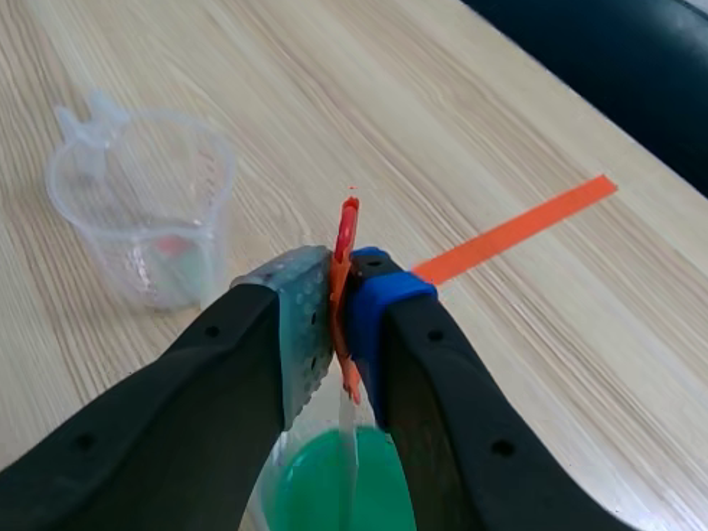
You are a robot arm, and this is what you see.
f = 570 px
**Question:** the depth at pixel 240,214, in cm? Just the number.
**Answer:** 39.7

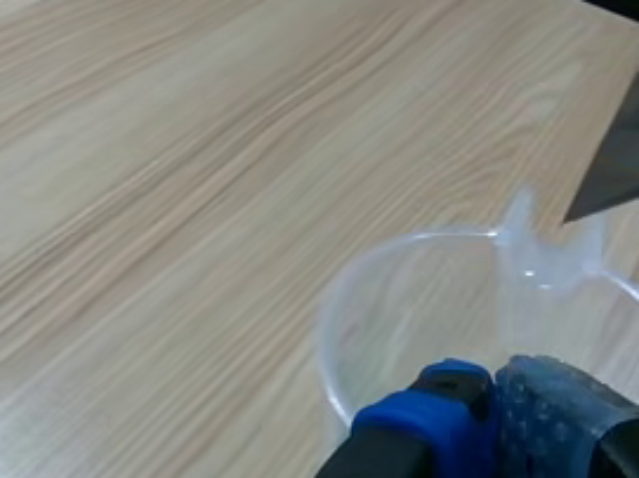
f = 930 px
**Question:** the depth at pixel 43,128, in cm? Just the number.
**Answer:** 41.2

